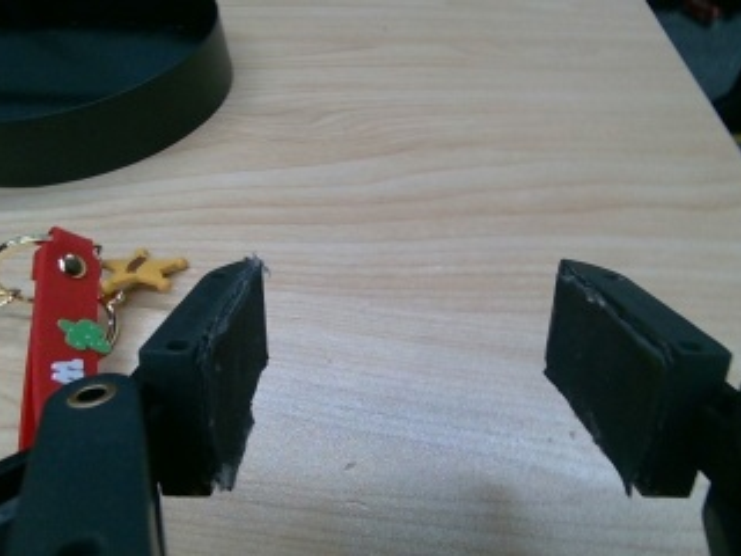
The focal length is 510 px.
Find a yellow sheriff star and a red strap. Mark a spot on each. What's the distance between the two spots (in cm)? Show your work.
Yellow sheriff star: at (137, 272), depth ≈ 16.1 cm
Red strap: at (65, 346), depth ≈ 13.1 cm
Gap across the image ≈ 2.1 cm
Depth gap = 16.1 - 13.1 = 3.0 cm
Total distance = sqrt(gap across the image^2 + depth gap^2) = sqrt(2.1^2 + 3.0^2) = 3.7 cm
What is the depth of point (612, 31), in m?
0.281
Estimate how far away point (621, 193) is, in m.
0.190
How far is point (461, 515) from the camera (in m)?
0.118
